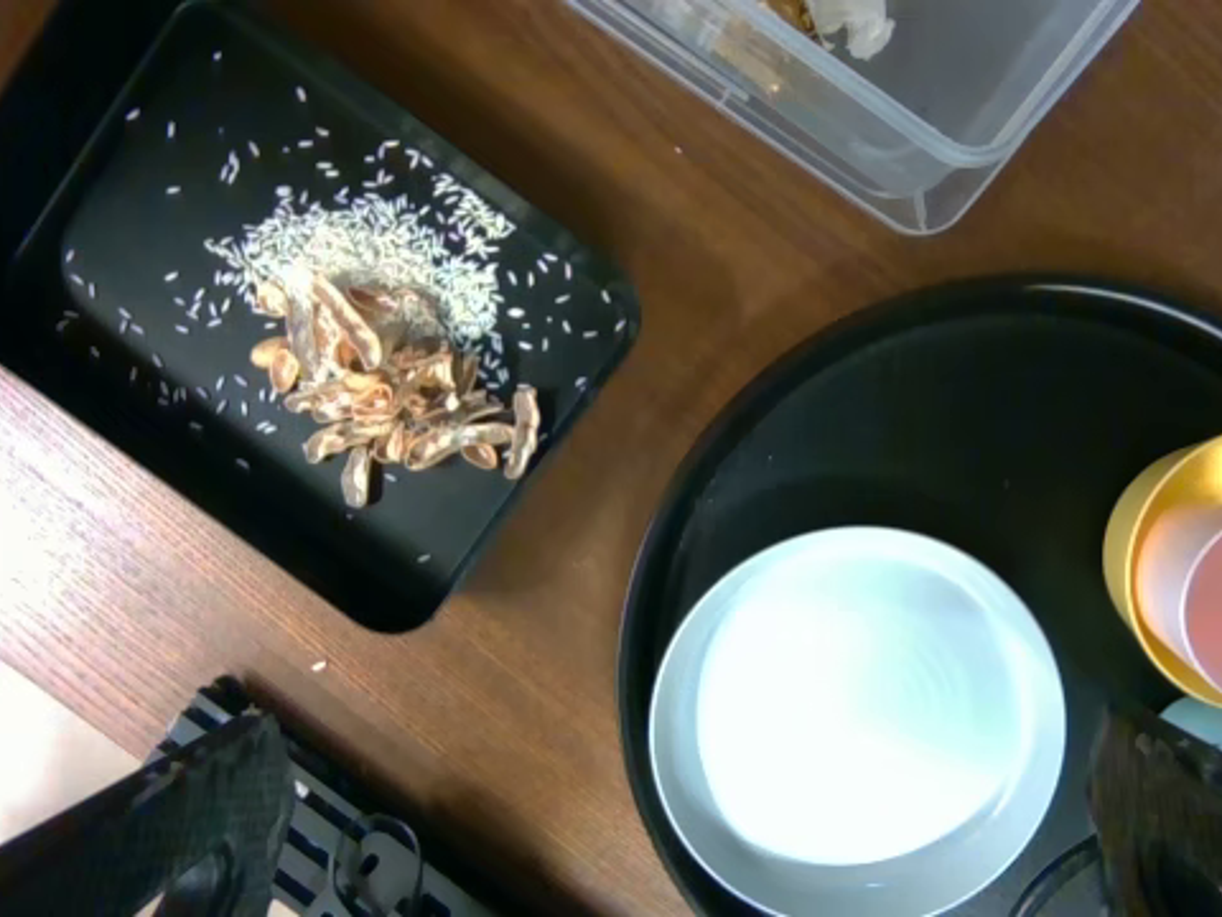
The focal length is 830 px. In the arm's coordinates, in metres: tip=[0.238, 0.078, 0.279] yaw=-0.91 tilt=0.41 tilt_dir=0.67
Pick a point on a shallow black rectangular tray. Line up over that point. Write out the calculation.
Shallow black rectangular tray: at (59, 263)
Where the gripper would land: (701, 504)
Offset right in the image: about -0.300 m
Offset up in the image: about 0.110 m
Image right, in the arm's axes = (cos(yaw), sin(yaw)) = (cos(-0.91), sin(-0.91)) = (0.614, -0.790)
Image up, in the arm's axes = (-sin(yaw), cos(yaw)) = (0.790, 0.614)
Move = offset right * image right + offset up * image up = -0.300 * (0.614, -0.790) + 0.110 * (0.790, 0.614) = (-0.097, 0.305) m
New position = tip + move = (0.238, 0.078) + (-0.097, 0.305) = (0.141, 0.383) m
Distance to move = sqrt((-0.097)^2 + 0.305^2) = 0.320 m
Lined up before the move (within 0.02 m)? 0.320 >= 0.02, so no
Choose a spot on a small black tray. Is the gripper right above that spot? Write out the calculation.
Small black tray: at (963, 419)
Where the gripper would land: (701, 504)
Offset right in the image: about 0.121 m
Offset up in the image: about 0.040 m
Image right, in the arm's axes = (cos(yaw), sin(yaw)) = (cos(-0.91), sin(-0.91)) = (0.614, -0.790)
Image up, in the arm's axes = (-sin(yaw), cos(yaw)) = (0.790, 0.614)
Move = offset right * image right + offset up * image up = 0.121 * (0.614, -0.790) + 0.040 * (0.790, 0.614) = (0.106, -0.071) m
New position = tip + move = (0.238, 0.078) + (0.106, -0.071) = (0.344, 0.007) m
Distance to move = sqrt(0.106^2 + (-0.071)^2) = 0.128 m
Lined up (within 0.02 m)? 0.128 >= 0.02, so no
